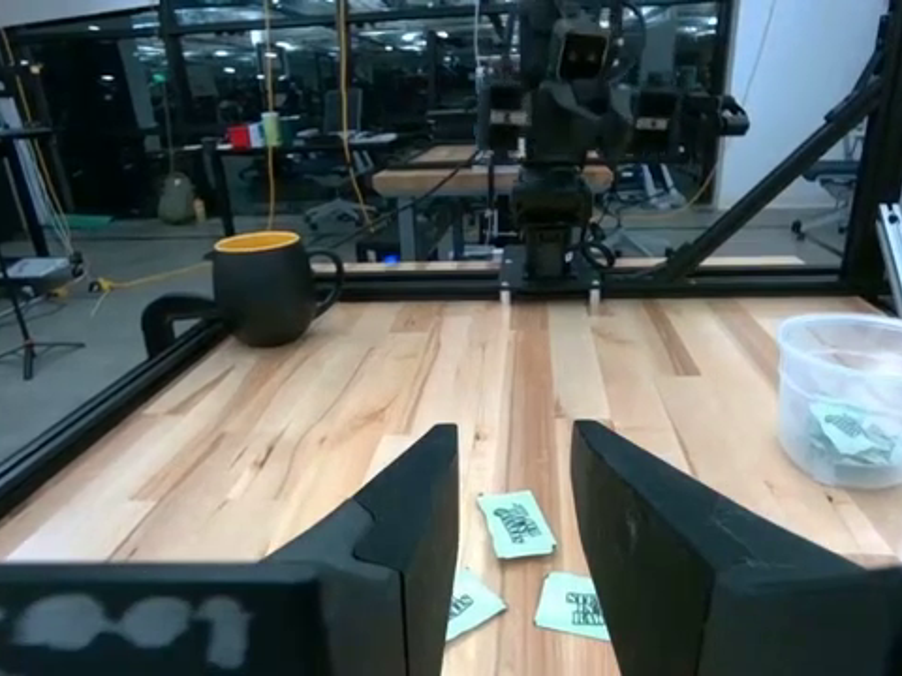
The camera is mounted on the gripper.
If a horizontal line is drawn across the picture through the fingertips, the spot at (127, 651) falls below it.
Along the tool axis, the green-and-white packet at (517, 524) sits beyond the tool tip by 21 centimeters.
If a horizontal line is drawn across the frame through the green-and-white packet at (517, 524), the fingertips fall above it.
